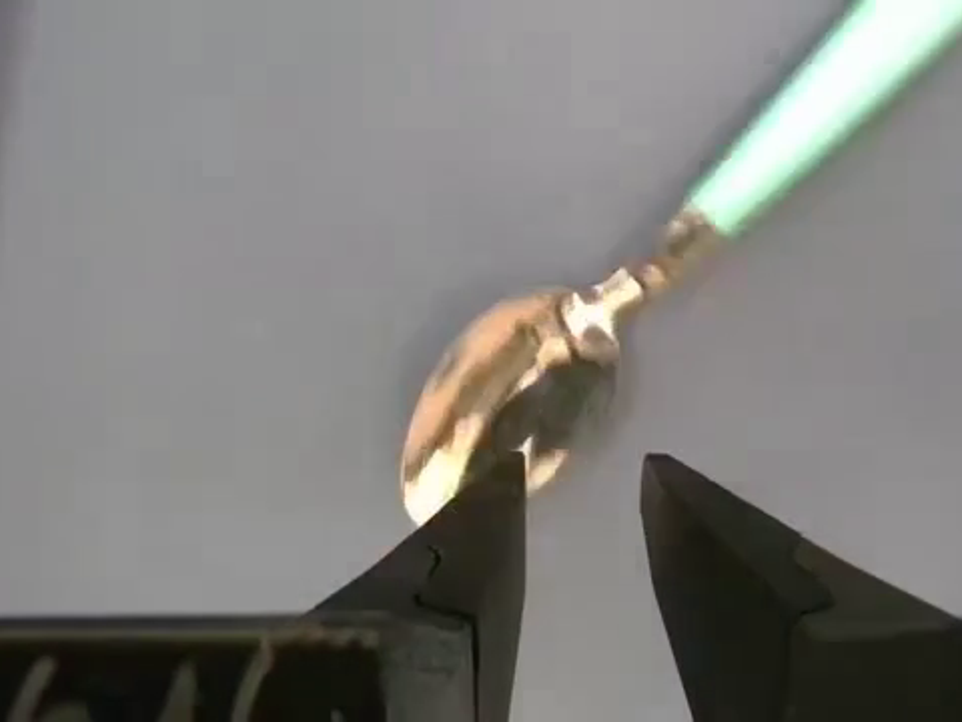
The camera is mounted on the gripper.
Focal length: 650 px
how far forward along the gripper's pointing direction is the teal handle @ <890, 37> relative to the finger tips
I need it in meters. 0.04 m
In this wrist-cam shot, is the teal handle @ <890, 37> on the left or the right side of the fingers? right
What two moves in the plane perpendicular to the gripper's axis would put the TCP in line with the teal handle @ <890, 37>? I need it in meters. 0.06 m right, 0.07 m up
